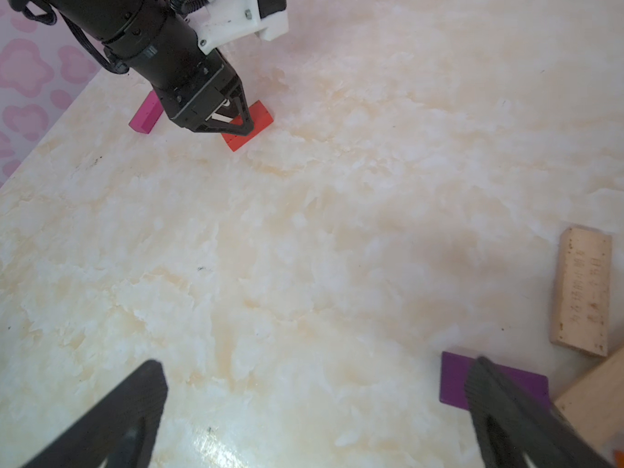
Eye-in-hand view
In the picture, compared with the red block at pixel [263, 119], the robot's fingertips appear lower.
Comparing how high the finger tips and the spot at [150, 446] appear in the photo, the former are higher.
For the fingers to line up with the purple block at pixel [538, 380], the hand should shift 139 millimeters right.
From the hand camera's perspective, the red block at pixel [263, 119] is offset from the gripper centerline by 11 millimeters up.
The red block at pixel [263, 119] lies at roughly 343 millimeters from the camera.
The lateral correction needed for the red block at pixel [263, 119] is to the left.
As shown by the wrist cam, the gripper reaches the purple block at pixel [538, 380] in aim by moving down.
